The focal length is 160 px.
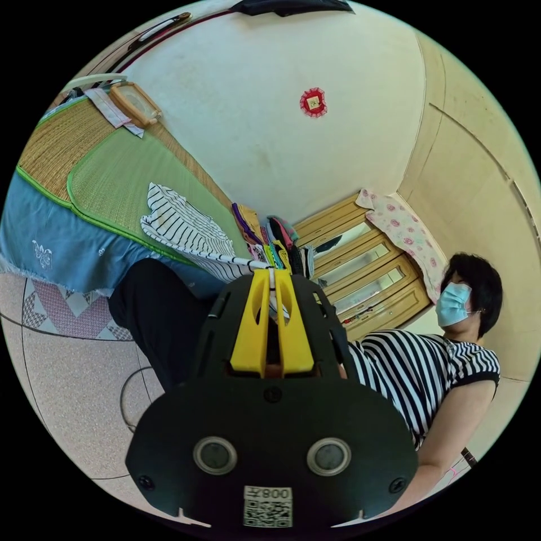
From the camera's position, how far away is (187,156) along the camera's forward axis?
115.1 cm

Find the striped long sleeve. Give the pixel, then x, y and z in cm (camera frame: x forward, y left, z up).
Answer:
(186, 222), at (78.2, 47.4, 29.2)

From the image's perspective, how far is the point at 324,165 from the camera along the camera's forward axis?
77.85 inches

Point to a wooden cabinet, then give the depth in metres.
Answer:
(367, 276), 2.434 metres

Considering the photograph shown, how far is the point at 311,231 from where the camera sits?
9.508ft

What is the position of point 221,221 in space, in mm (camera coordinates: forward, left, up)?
(1343, 453, 484)

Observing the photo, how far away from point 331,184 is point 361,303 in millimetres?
2109

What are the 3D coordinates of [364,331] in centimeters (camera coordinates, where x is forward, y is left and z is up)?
(225.7, -152.4, -91.6)

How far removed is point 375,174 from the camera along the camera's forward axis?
7.861 feet

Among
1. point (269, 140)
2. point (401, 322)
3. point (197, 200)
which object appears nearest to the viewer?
point (197, 200)

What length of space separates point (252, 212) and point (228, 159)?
0.801 m

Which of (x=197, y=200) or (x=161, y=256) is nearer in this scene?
(x=161, y=256)

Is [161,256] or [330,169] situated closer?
[161,256]

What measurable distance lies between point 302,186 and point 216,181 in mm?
1350

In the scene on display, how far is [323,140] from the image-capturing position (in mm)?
1549

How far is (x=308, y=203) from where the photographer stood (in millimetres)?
2702

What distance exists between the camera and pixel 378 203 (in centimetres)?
249.1

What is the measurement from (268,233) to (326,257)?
1.120 metres

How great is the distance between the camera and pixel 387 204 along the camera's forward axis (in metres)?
2.422
